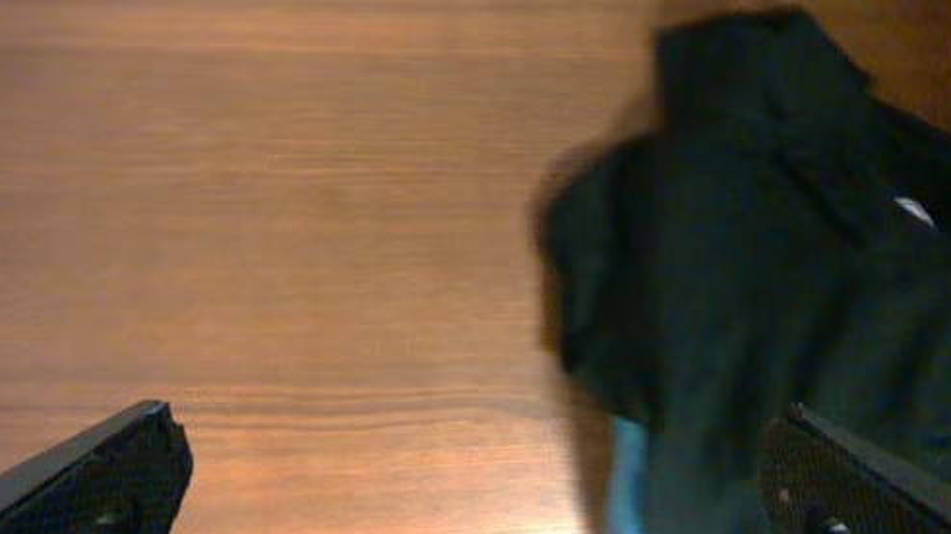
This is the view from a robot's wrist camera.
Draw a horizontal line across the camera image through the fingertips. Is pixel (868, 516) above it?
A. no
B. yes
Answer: A. no
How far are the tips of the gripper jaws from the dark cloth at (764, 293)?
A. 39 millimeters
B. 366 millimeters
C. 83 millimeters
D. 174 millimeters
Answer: B. 366 millimeters
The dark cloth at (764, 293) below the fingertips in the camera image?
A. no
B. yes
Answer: A. no
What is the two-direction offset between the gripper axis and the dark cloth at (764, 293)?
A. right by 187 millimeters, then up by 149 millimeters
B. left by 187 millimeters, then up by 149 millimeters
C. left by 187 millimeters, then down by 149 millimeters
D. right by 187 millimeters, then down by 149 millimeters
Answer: D. right by 187 millimeters, then down by 149 millimeters
